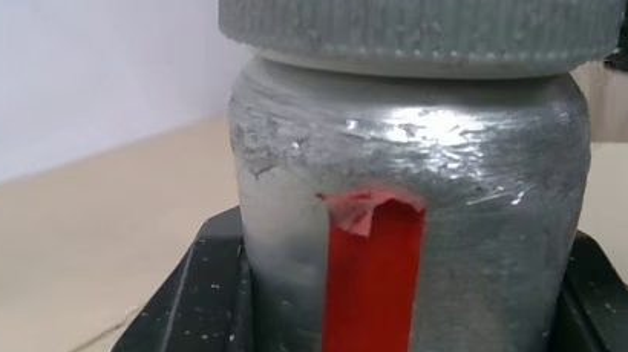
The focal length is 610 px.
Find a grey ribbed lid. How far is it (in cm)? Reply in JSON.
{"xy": [391, 14], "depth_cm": 5.5}
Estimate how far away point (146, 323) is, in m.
0.067
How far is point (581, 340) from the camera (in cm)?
6.5
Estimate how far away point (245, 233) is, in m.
0.073
